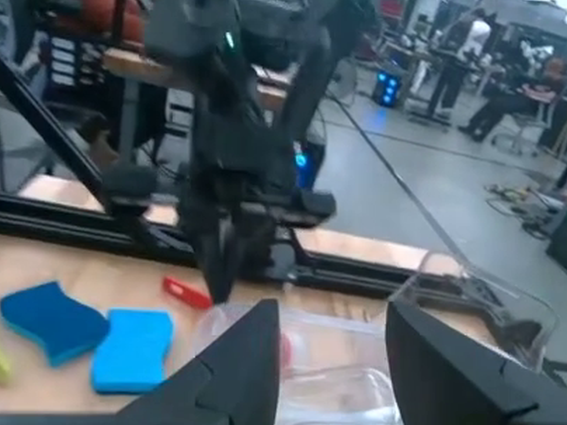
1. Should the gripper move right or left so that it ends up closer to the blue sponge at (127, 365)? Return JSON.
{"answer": "left"}
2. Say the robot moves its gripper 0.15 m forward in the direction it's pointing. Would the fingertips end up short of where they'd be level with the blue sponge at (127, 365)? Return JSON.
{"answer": true}
